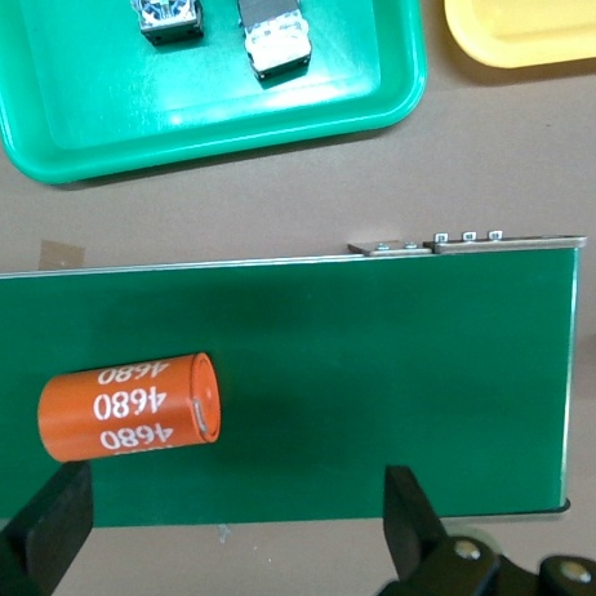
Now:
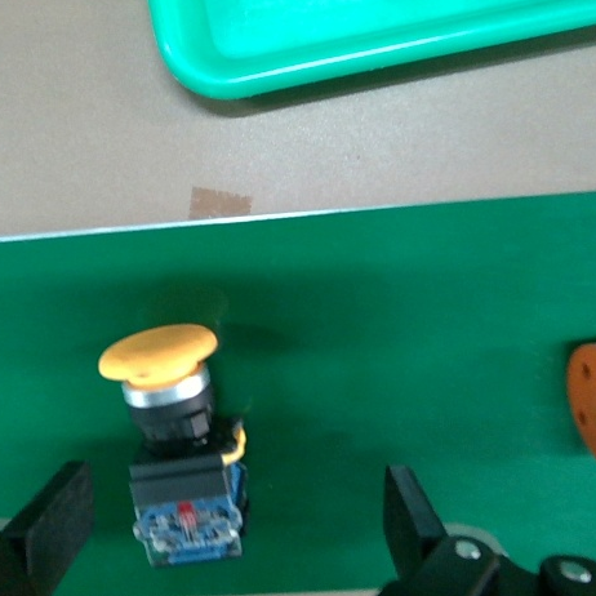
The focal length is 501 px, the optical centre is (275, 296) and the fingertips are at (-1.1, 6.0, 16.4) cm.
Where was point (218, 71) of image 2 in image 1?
[52, 163]
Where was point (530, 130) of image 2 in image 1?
[284, 204]
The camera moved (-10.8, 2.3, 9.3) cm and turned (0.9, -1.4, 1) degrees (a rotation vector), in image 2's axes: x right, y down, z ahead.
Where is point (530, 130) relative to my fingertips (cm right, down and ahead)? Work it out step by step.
Match in image 1: (284, 204)
Lens distortion: small
With the camera's turn undone = (284, 204) rotated by (-0.9, 1.4, -1) degrees = (295, 212)
Shift in x = 295 - 530 = -235 px
Pixels from centre = 295 - 275 = 20 px
Depth = (focal length * move right - pixels from centre * move ahead) / shift = (501 * (-10.8) - 20 * 9.3) / (-235) = (-5410.8 - 186) / (-235) = -5596.8 / (-235) = 23.8 cm
Right of the camera: about 12.3 cm
Down from the camera: about -8.0 cm
Offset = (right, down, depth) - fingertips = (12.3, -8.0, 23.8) - (-1.1, 6.0, 16.4) = (13.4, -14.0, 7.4) cm
Is that point where the fingertips would close? no
